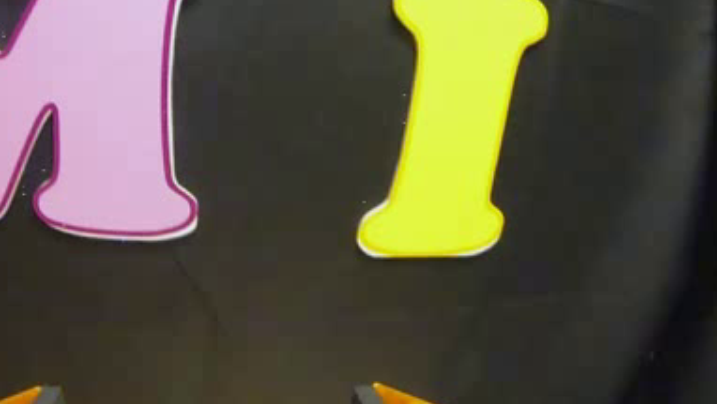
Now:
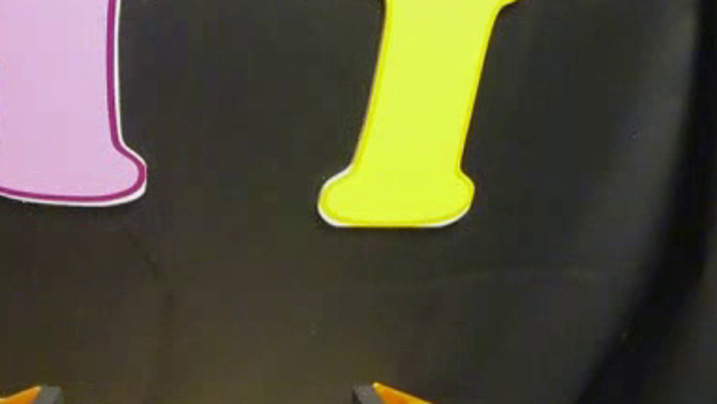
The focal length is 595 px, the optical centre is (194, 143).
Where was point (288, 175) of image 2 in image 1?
[329, 210]
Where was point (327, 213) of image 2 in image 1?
[365, 244]
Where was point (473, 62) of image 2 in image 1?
[500, 101]
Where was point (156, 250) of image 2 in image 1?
[206, 282]
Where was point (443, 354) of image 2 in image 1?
[477, 377]
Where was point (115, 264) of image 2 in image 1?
[167, 294]
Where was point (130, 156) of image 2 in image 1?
[182, 194]
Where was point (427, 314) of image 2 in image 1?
[460, 339]
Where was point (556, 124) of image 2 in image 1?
[581, 156]
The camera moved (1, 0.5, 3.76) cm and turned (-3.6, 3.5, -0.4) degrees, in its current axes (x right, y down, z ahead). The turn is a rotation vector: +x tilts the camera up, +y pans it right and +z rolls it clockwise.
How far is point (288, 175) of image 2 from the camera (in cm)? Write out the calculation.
In image 1: (329, 210)
Lens distortion: too large to triangulate
Depth ≈ 50.8 cm
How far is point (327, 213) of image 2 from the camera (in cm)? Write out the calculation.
In image 1: (365, 244)
Lens distortion: too large to triangulate
Depth ≈ 52.2 cm
